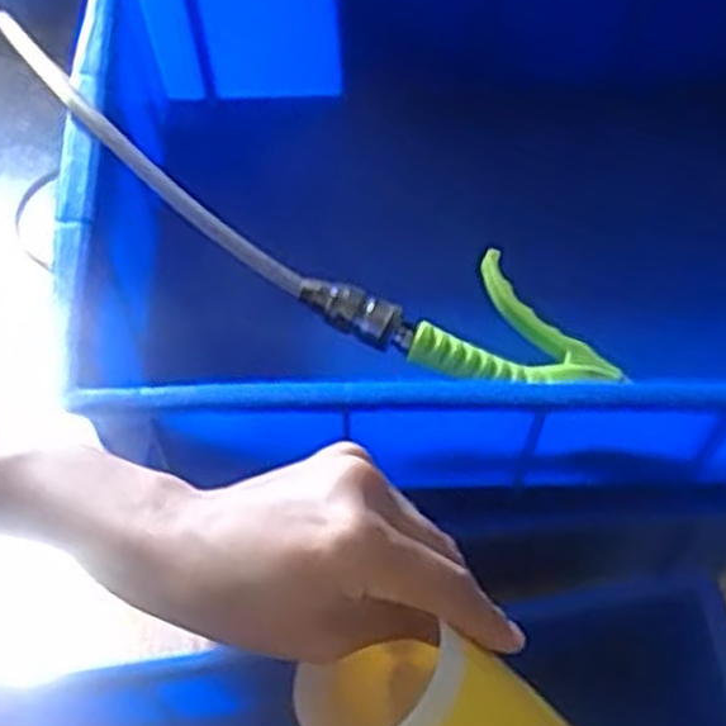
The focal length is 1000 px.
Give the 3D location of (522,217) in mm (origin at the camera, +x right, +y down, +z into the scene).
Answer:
(102, -90, 648)

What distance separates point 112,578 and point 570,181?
404 mm

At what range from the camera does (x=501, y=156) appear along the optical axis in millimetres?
638

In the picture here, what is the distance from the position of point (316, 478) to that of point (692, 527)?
25.1 cm

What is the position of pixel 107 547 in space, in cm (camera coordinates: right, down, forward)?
(-8.9, 6.5, 34.2)

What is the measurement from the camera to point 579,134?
61.3cm

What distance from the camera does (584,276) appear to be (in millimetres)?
648

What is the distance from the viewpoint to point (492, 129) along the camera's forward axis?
0.632 meters

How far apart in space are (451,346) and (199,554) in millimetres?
185

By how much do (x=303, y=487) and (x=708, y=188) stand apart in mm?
369

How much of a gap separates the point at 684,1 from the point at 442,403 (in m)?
0.278

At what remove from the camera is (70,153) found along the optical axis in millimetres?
477

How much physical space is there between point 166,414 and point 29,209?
1.337 meters

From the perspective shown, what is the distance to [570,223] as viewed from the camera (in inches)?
25.19

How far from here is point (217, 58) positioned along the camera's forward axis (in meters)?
0.583

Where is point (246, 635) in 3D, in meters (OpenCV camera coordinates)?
(-0.040, 0.093, 0.330)

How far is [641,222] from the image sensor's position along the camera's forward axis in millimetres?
617

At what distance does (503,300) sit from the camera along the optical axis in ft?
1.615
